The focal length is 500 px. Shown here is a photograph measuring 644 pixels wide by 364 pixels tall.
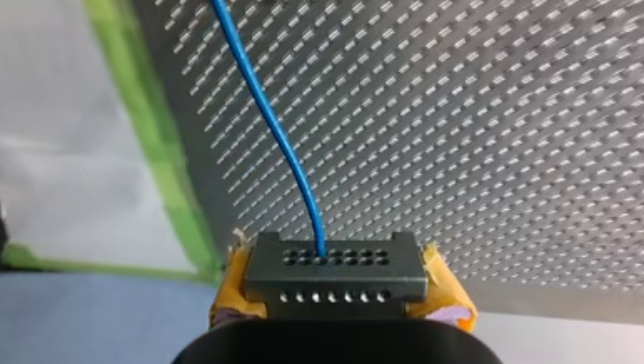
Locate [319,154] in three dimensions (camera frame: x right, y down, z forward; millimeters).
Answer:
(-2, -25, 464)

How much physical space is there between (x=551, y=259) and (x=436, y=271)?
0.43 m

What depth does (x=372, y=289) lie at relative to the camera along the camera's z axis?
0.12m

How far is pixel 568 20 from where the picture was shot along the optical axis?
341 mm

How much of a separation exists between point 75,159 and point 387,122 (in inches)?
13.29

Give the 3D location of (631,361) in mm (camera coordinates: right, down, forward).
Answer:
(377, 219, 604)

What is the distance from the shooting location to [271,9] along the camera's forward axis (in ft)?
1.23

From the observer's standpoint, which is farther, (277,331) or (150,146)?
(150,146)

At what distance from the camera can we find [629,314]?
54.4 centimetres

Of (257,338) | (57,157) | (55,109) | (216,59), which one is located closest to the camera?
(257,338)

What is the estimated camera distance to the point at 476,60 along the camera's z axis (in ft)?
1.22

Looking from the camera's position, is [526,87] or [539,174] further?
[539,174]

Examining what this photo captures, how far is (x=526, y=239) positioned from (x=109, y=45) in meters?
0.42

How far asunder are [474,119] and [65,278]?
1.971 feet

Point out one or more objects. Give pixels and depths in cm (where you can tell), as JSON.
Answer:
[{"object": "dark connector", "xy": [334, 269], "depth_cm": 12.4}, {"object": "blue cable", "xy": [262, 106]}]

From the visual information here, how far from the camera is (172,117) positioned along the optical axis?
465 mm

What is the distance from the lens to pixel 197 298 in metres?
0.70

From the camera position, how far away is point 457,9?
0.35 metres
